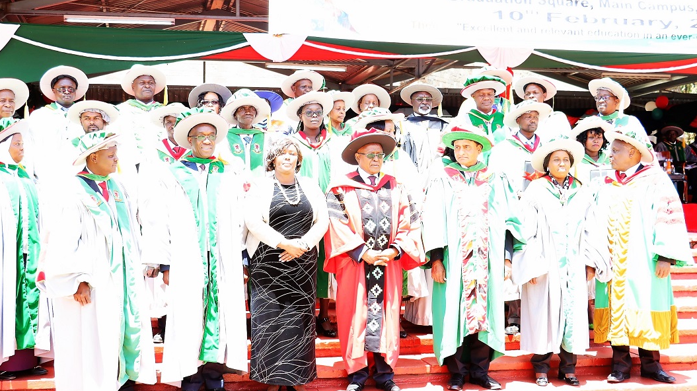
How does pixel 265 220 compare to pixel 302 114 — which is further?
pixel 302 114

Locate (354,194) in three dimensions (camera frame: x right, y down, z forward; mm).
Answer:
(43, -8, 4923)

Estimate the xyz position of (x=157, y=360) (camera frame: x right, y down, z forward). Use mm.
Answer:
(-1552, 1339, 5279)

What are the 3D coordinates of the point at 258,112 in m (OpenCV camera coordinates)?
(-0.78, -0.72, 5.69)

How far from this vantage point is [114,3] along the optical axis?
30.6 feet

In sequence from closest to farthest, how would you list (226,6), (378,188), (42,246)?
(42,246)
(378,188)
(226,6)

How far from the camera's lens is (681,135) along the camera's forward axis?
13.6 metres

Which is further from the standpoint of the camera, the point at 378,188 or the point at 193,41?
the point at 193,41

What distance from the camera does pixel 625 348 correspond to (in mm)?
5412

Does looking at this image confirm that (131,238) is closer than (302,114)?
Yes

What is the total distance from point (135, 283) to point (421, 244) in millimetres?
2099

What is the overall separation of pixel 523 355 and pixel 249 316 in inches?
93.2

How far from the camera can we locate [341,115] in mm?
6229

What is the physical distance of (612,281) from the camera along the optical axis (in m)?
5.44

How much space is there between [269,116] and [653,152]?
334 centimetres

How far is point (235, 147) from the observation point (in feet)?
18.3

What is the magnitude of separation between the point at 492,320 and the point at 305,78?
2959 mm

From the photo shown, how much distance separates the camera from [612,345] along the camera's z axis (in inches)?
210

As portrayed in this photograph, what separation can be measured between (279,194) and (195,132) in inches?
30.2

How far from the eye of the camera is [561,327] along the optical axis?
519 centimetres

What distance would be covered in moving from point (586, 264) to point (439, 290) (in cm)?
127

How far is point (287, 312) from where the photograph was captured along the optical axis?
466cm

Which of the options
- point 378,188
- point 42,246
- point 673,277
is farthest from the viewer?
point 673,277
